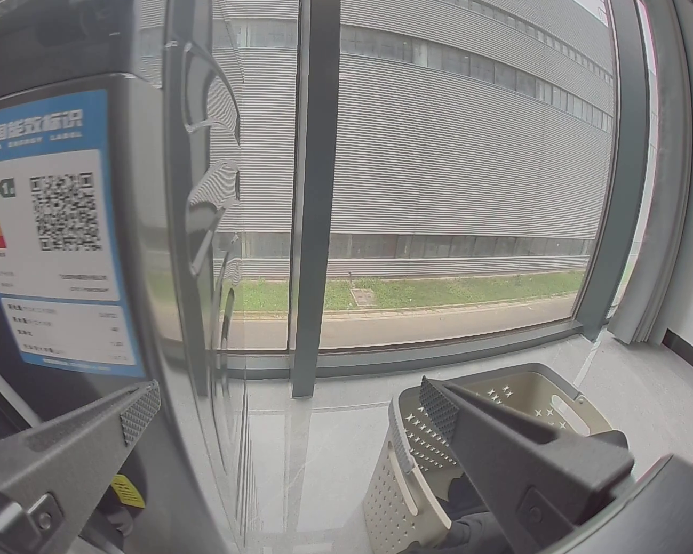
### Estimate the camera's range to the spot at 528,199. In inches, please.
Close to 37.1 in.

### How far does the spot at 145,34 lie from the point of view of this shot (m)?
It's about 0.053 m away.

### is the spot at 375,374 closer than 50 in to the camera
yes

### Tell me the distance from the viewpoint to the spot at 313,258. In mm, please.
Roughly 636 mm.

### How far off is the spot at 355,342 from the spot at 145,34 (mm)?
It comes to 994 mm.

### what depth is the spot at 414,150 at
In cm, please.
75.3 cm, roughly.

